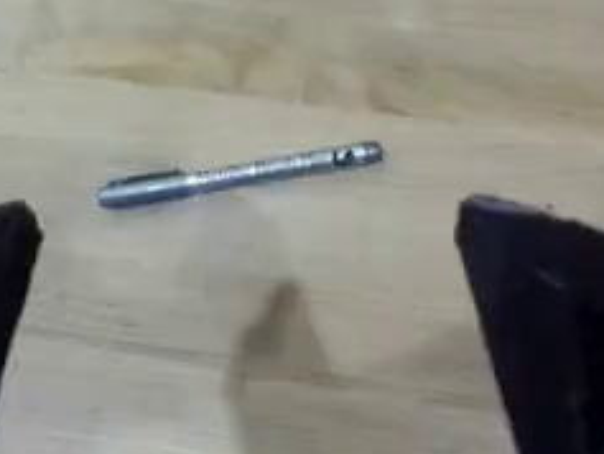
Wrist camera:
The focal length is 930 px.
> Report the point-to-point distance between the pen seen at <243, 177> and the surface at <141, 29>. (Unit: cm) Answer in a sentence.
The segment joining the pen seen at <243, 177> and the surface at <141, 29> has a length of 9.9 cm.
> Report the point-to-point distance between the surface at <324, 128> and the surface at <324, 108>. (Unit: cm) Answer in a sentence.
The segment joining the surface at <324, 128> and the surface at <324, 108> has a length of 1.1 cm.
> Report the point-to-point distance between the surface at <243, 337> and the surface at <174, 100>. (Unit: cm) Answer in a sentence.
The segment joining the surface at <243, 337> and the surface at <174, 100> has a length of 12.6 cm.
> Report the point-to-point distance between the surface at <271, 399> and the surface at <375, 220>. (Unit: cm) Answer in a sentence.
The segment joining the surface at <271, 399> and the surface at <375, 220> has a length of 9.9 cm.
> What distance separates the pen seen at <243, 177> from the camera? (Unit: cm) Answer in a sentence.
The camera is separated from the pen seen at <243, 177> by 46.0 cm.
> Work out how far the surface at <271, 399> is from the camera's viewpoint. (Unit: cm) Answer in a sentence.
The image puts the surface at <271, 399> at a depth of 44.9 cm.
